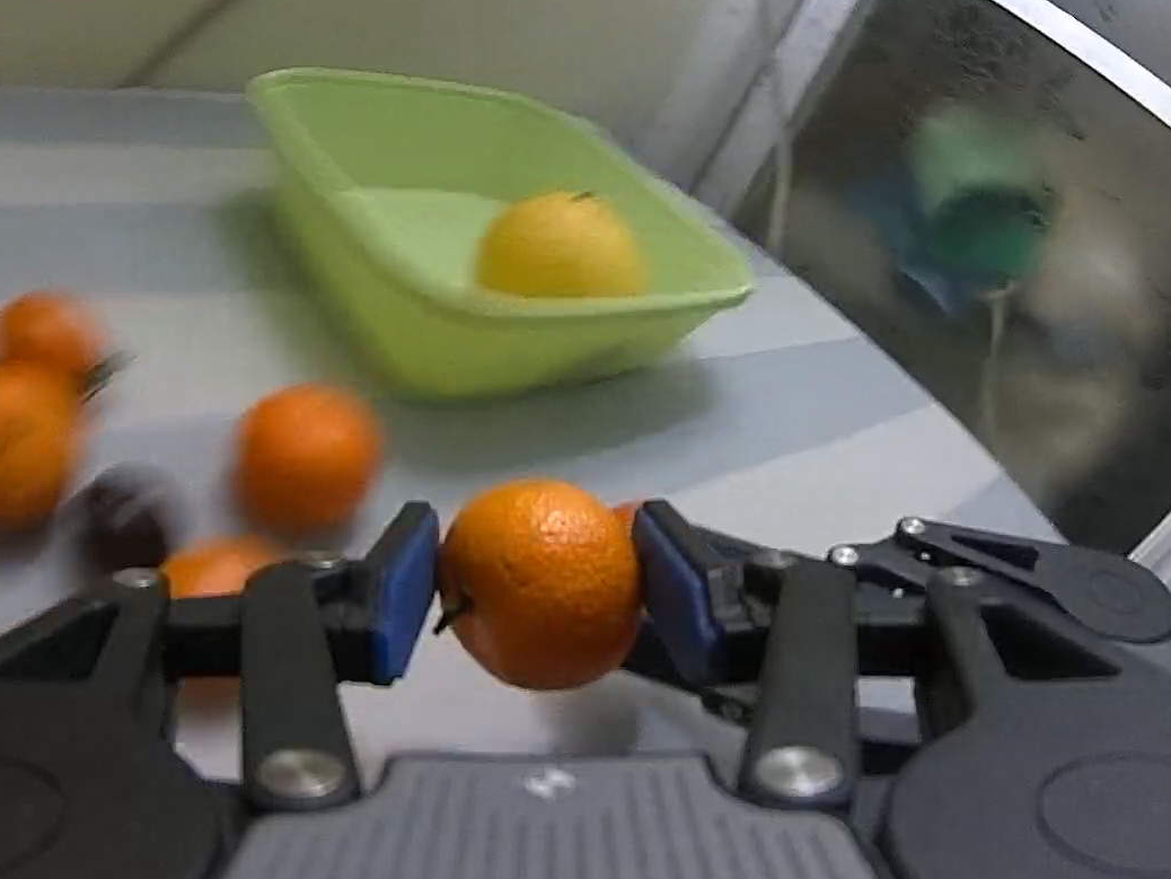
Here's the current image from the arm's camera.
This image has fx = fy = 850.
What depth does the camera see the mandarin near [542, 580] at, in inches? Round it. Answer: 5
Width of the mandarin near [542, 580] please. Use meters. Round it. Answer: 0.03
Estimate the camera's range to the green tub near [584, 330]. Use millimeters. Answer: 285
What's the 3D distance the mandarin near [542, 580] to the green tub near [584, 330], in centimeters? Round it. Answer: 17
